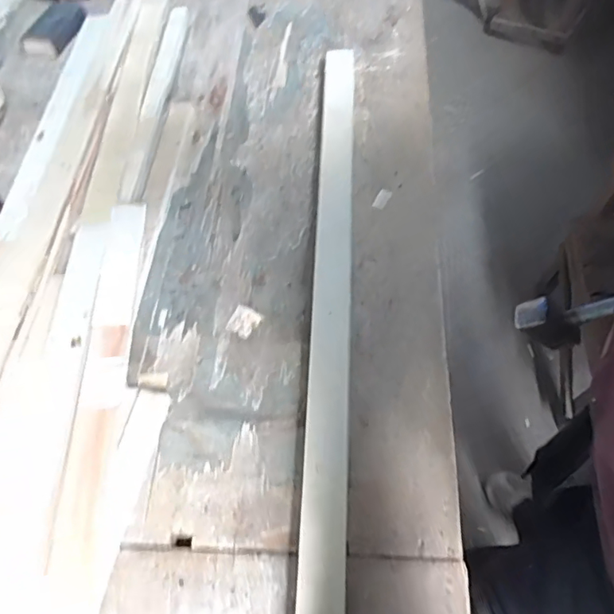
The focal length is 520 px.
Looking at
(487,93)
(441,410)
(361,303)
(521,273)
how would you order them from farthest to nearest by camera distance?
(487,93)
(521,273)
(361,303)
(441,410)

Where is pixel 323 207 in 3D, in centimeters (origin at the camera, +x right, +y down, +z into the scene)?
(2.6, -15.4, 79.5)

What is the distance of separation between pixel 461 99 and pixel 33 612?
1957 mm

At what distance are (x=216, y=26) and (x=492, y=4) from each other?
1.426 m

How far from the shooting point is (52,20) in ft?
3.459

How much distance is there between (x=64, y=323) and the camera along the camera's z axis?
0.723 m

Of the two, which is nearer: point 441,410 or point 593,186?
point 441,410

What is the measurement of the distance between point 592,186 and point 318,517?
1.593 meters

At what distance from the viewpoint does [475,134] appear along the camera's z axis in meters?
1.786

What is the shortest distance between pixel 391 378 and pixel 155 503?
321 mm

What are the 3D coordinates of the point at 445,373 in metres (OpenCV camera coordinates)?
(0.181, 0.086, 0.664)

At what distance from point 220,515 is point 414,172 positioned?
1.973 feet

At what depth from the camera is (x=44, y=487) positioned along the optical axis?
2.070ft

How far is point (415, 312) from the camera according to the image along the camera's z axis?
0.714 m

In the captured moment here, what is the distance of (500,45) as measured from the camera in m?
2.066

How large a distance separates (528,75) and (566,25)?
226mm

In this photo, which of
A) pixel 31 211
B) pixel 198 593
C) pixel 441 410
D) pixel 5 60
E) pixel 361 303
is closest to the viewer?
pixel 198 593

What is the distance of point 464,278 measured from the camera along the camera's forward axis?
5.058 ft

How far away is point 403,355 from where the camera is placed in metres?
0.685

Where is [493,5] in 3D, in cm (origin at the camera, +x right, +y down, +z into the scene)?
(74.3, -119.6, 200.4)

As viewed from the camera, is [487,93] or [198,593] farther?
[487,93]

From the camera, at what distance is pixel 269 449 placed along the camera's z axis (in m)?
0.639

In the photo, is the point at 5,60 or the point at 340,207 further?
the point at 5,60
